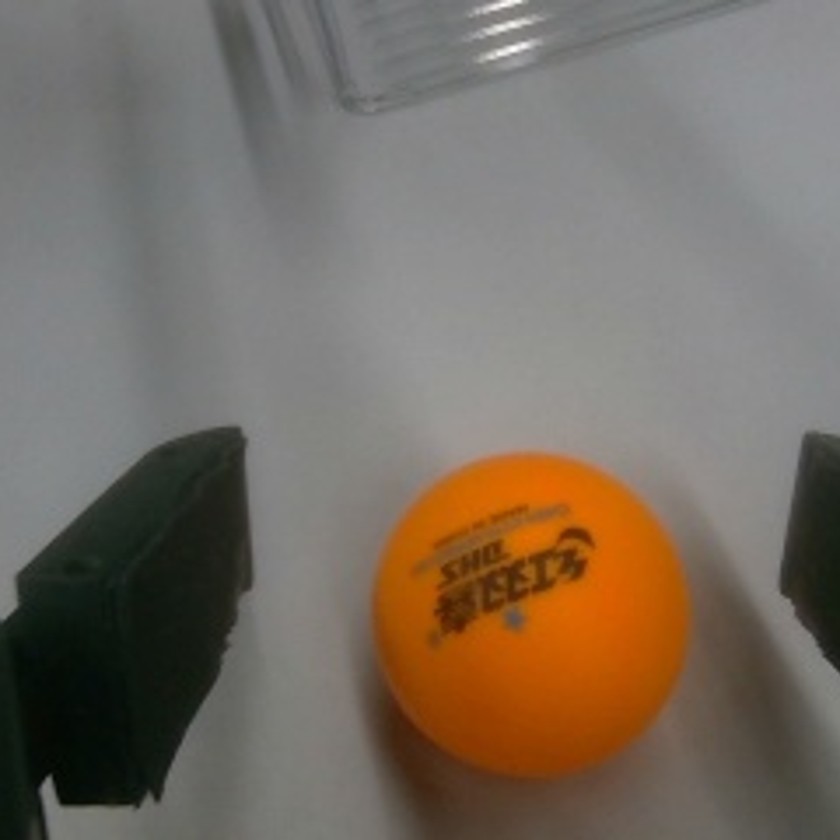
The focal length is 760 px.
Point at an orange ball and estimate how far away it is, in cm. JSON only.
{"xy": [533, 600], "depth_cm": 7.8}
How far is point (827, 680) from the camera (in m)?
0.11
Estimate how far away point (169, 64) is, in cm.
20.8
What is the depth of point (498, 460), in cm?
9.3
